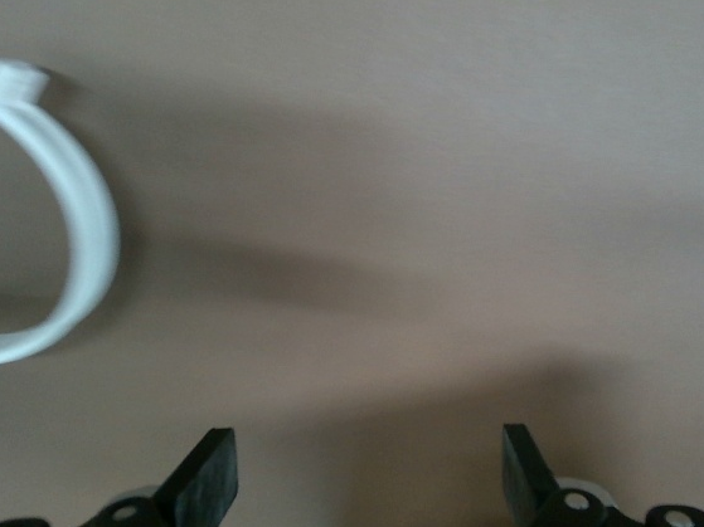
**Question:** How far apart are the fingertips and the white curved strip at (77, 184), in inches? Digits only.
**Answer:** 8.3

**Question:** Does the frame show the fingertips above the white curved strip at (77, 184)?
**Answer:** no

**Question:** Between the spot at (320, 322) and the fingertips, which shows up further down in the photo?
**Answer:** the fingertips

